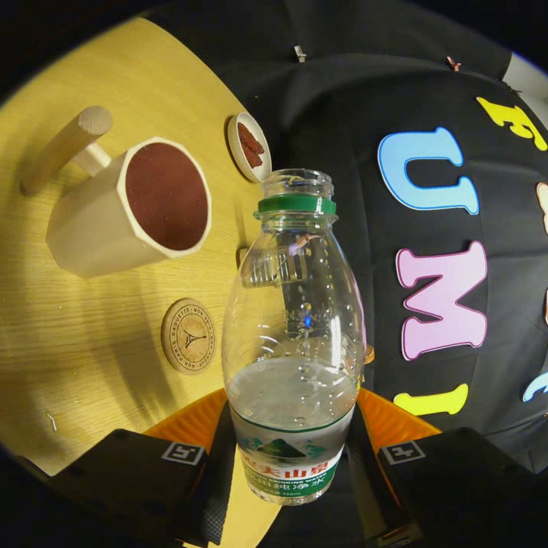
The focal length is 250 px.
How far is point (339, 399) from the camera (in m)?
0.091
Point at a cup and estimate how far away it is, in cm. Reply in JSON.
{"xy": [128, 209], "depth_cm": 8.5}
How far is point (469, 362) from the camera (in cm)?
58.5
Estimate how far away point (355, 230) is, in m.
0.630
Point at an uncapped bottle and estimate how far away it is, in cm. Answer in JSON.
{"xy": [293, 335], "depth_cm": 8.8}
